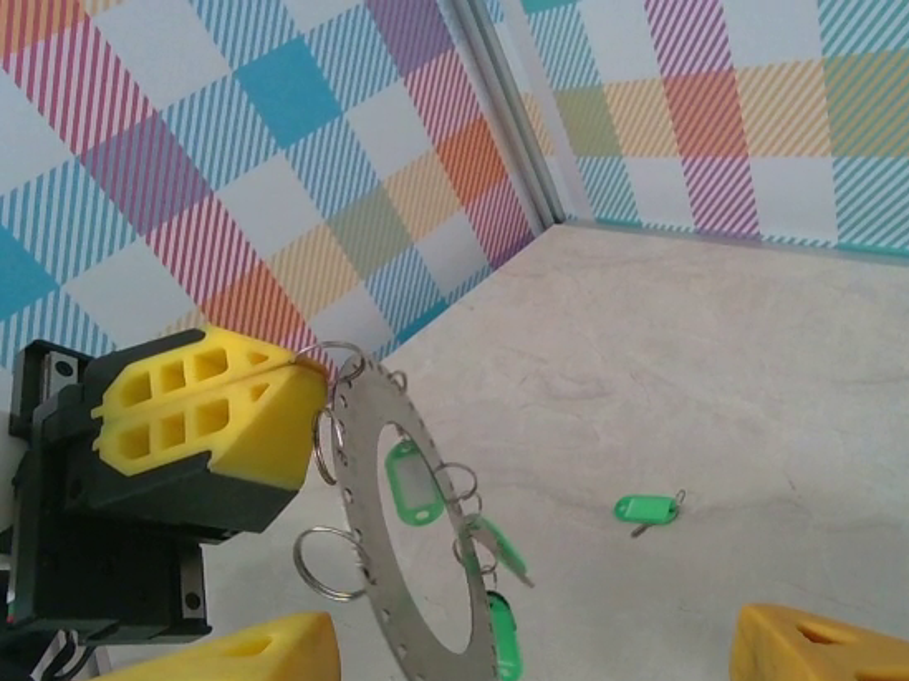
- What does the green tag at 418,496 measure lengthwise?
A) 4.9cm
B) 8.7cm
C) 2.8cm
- C
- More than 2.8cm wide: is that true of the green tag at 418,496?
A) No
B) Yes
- A
